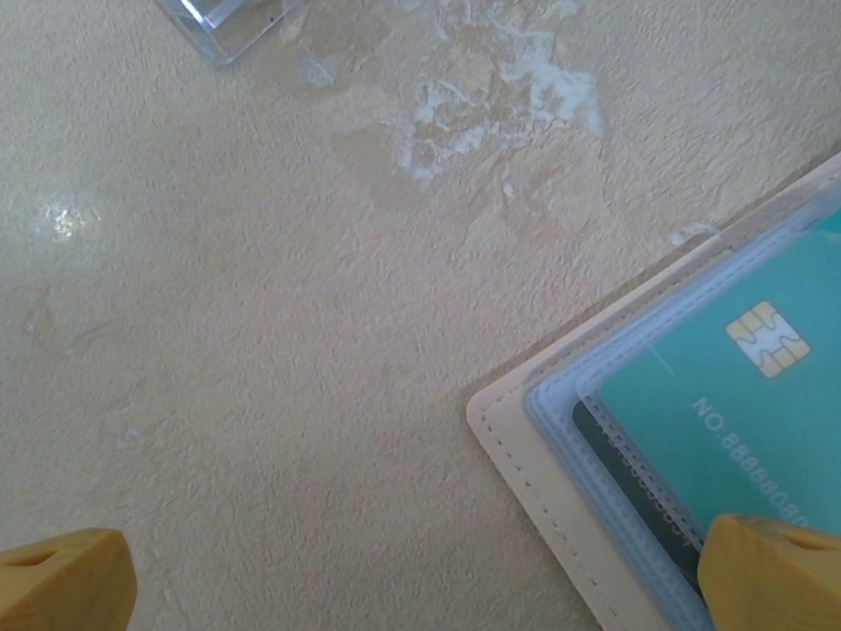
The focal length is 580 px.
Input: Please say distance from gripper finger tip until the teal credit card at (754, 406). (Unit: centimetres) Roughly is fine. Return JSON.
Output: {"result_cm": 6}
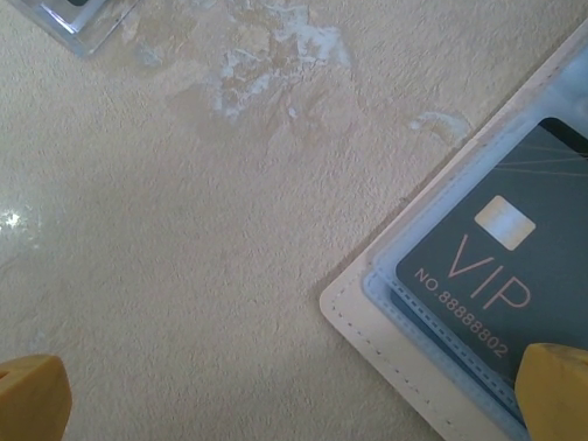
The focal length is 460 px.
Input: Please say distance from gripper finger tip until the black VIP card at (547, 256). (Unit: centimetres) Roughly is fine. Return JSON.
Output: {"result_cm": 6}
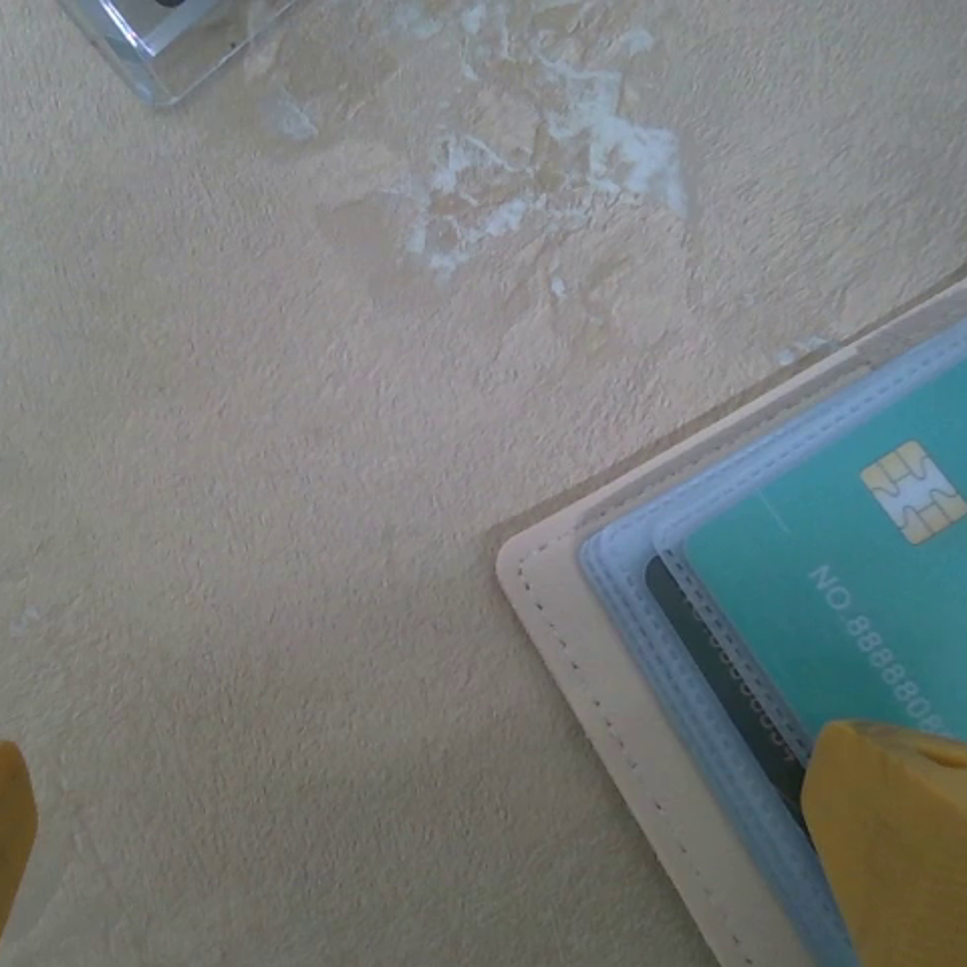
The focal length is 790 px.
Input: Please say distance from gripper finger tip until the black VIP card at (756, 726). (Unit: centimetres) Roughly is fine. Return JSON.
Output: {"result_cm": 4}
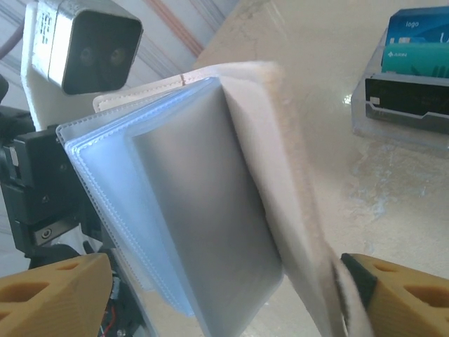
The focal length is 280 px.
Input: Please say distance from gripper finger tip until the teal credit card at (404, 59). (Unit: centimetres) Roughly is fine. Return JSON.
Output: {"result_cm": 31}
